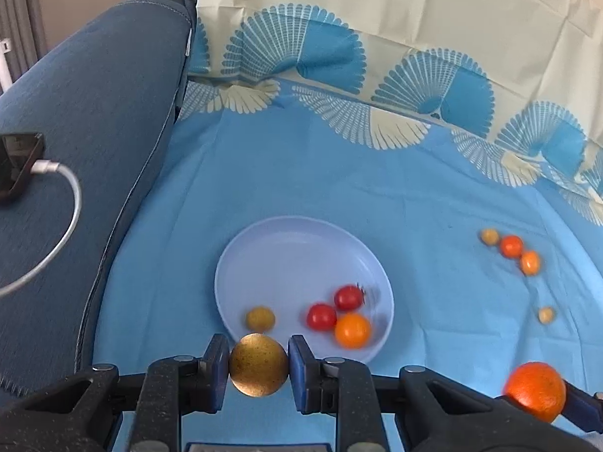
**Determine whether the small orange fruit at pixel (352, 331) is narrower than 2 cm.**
No

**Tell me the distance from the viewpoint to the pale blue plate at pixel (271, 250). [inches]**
16.5 in

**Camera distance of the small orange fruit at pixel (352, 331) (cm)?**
35.0 cm

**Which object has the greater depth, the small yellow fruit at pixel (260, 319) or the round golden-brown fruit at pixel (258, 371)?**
The small yellow fruit

